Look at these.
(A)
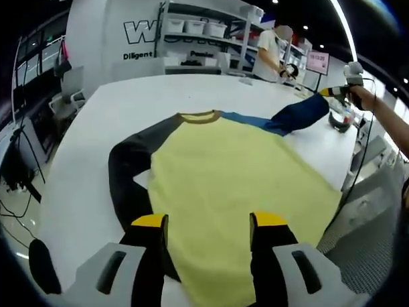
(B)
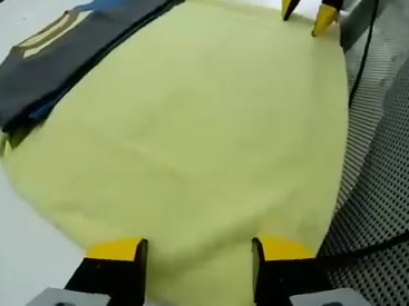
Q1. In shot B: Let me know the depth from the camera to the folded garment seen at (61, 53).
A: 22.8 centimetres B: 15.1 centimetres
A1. A

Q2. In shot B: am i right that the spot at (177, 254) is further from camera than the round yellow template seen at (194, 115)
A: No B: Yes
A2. A

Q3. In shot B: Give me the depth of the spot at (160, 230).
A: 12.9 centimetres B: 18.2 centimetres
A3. A

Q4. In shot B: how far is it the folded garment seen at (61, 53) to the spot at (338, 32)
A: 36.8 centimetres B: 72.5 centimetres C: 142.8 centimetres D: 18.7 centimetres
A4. A

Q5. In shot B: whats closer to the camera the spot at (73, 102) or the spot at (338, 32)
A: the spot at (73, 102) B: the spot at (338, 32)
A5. A

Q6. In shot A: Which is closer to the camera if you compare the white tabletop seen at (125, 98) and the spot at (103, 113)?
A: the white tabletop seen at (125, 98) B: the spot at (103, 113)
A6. B

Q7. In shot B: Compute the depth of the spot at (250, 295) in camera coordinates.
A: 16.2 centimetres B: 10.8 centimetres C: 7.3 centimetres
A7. B

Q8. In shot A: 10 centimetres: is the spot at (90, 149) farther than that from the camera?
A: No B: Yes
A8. B

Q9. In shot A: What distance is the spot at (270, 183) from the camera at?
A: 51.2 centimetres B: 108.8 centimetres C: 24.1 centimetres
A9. C

